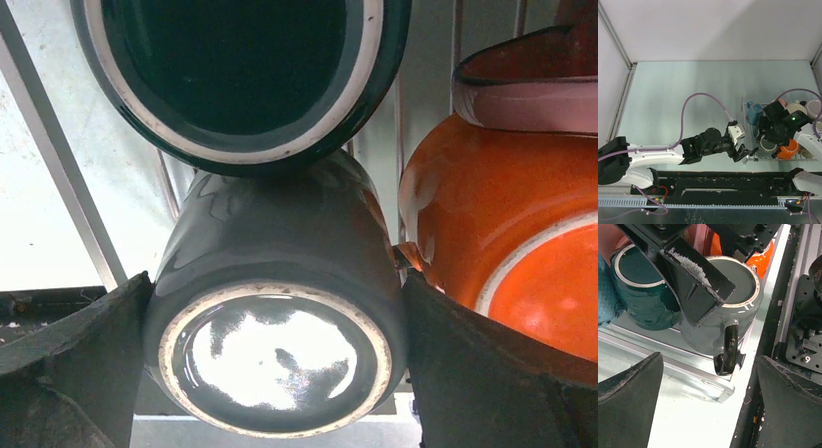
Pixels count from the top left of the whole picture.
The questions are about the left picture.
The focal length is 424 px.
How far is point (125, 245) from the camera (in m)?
0.30
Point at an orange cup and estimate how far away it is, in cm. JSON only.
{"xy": [550, 224], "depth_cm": 11.4}
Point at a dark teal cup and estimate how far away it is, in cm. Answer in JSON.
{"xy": [237, 69], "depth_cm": 10.2}
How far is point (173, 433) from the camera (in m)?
0.42
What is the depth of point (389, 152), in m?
0.24
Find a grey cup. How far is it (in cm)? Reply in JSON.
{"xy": [275, 363], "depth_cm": 11.8}
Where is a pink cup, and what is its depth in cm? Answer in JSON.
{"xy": [589, 88], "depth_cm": 10.5}
